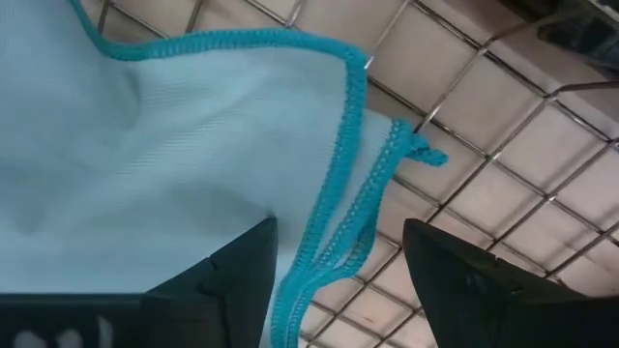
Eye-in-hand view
**Within 0.049m, is the end effector aimed at the pale blue towel @ (x=145, y=145)?**
No

**tcp to the pale blue towel @ (x=145, y=145) along the approach axis, how far
[m] Roughly is fine.**
About 0.01m

